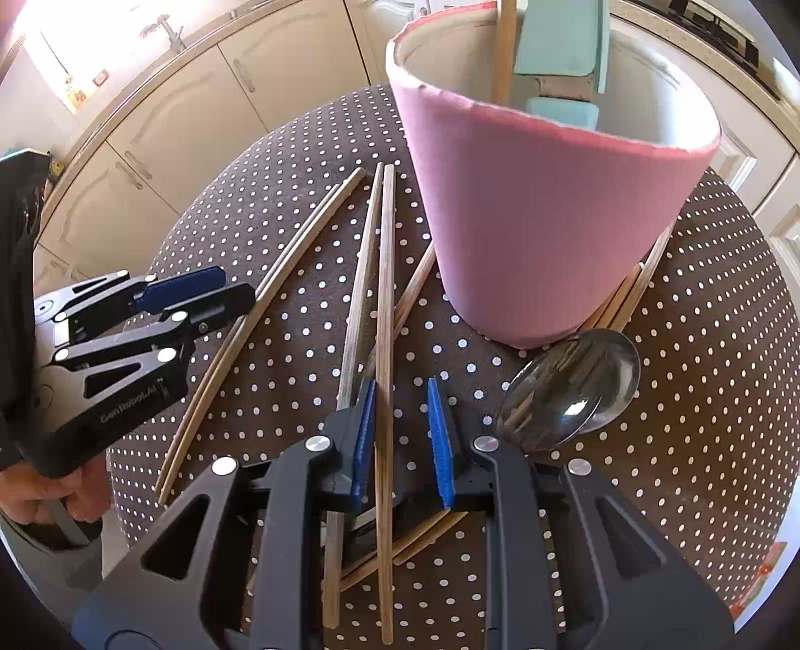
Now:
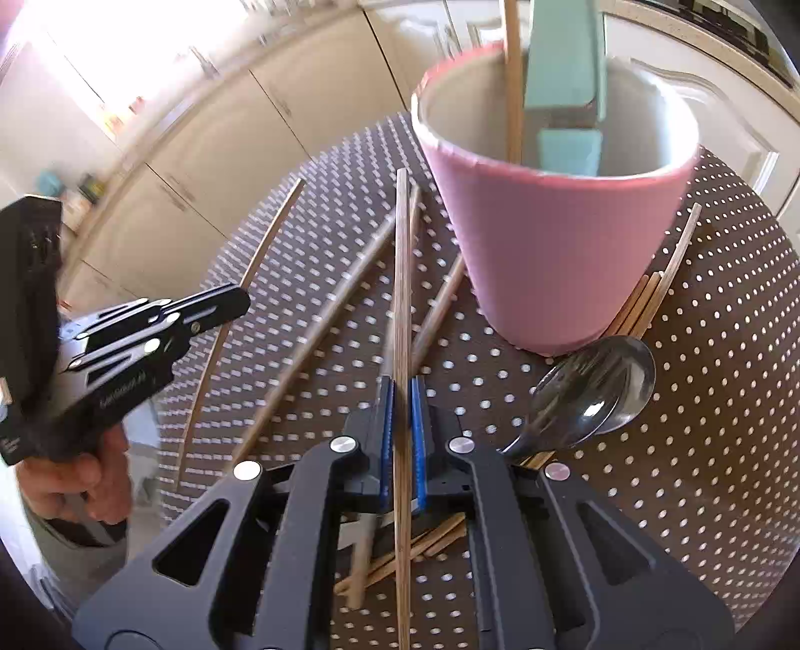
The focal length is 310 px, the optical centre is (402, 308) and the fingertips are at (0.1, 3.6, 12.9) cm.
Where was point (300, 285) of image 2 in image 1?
[248, 265]
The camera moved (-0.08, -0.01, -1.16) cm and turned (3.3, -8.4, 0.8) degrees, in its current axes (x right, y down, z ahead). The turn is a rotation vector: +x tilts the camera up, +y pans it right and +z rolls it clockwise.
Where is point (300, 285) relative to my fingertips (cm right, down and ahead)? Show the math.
In image 1: (248, 265)
Lens distortion: small
Without the rotation = (248, 265) rotated by (-3.3, 8.4, -0.8) degrees = (301, 287)
Shift in y = 287 - 285 = 2 px, too small to triangulate
Depth: about 20.4 cm
Right of the camera: about -7.0 cm
Down from the camera: about -1.6 cm
Offset = (right, down, depth) - fingertips = (-7.0, -1.6, 20.4) - (0.1, 3.6, 12.9) = (-7.1, -5.2, 7.5) cm
Would the fingertips close on that exact spot? no
